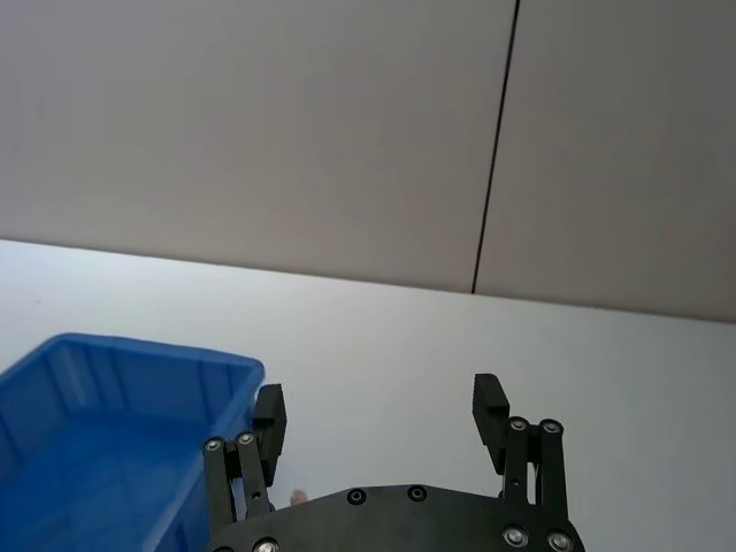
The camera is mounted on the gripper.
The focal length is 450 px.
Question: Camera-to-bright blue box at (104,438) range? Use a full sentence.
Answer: The picture puts the bright blue box at (104,438) at a depth of 35.2cm.

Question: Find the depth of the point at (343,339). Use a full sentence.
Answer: The point at (343,339) lies at roughly 48.2cm from the camera.

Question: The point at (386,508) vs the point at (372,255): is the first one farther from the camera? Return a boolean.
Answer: false

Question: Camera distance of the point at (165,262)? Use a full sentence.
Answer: Along the camera's viewing axis, the point at (165,262) is 61.8cm out.

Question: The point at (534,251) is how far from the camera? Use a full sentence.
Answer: The point at (534,251) appears at a camera distance of 54.2cm.

